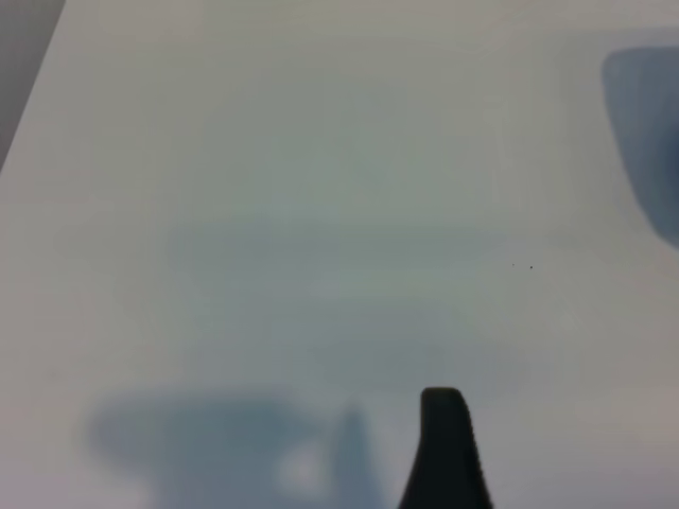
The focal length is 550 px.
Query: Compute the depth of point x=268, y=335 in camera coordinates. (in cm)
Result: 25.9 cm.
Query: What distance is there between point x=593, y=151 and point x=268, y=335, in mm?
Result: 209 mm.
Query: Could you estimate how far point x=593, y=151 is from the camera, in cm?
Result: 31.5 cm.
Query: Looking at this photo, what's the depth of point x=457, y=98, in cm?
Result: 33.5 cm.
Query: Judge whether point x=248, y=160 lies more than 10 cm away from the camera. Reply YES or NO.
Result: YES.
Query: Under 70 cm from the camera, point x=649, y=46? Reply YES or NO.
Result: YES.
